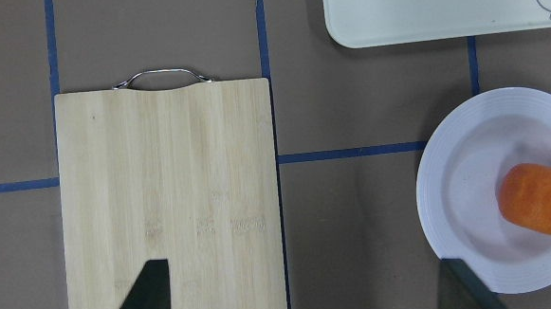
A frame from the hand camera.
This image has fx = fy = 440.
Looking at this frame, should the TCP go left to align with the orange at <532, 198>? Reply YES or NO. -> NO
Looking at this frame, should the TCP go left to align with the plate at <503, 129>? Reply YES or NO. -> NO
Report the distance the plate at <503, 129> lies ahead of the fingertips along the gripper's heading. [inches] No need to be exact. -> around 13 inches
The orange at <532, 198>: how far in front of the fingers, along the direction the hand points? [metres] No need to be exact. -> around 0.29 metres
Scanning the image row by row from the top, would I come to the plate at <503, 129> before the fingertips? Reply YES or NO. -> YES
